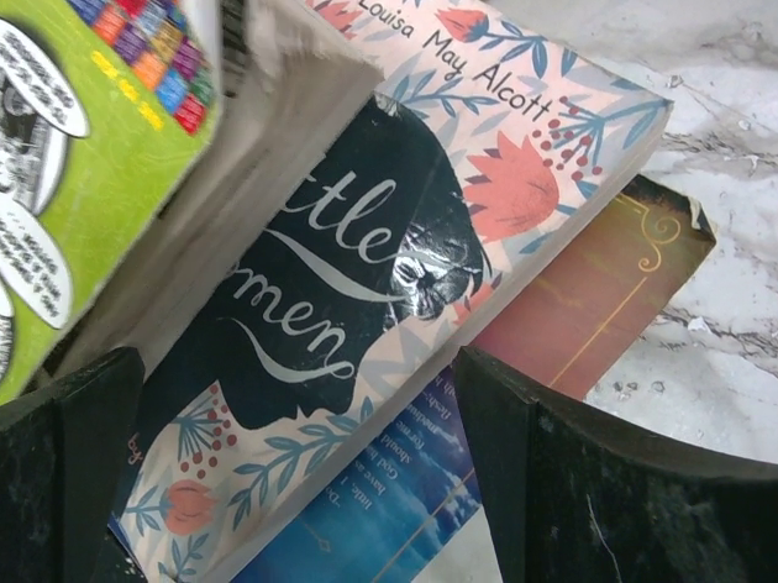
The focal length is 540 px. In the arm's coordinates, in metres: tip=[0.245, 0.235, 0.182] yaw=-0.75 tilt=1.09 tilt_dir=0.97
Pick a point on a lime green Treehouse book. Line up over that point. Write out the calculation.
Lime green Treehouse book: at (19, 104)
Where the gripper would land: (301, 357)
Offset right in the image ≈ -0.050 m
Offset up in the image ≈ 0.056 m
Image right, in the arm's axes = (cos(yaw), sin(yaw)) = (cos(-0.75), sin(-0.75)) = (0.732, -0.682)
Image up, in the arm's axes = (-sin(yaw), cos(yaw)) = (0.682, 0.732)
Move = offset right × image right + offset up × image up = -0.050 × (0.732, -0.682) + 0.056 × (0.682, 0.732) = (0.002, 0.075) m
Target = tip + move = (0.245, 0.235) + (0.002, 0.075) = (0.247, 0.310) m
Distance to move = √(0.002² + 0.075²) = 0.075 m
Lined up already (within 0.02 m)? 0.075 ≥ 0.02, so no
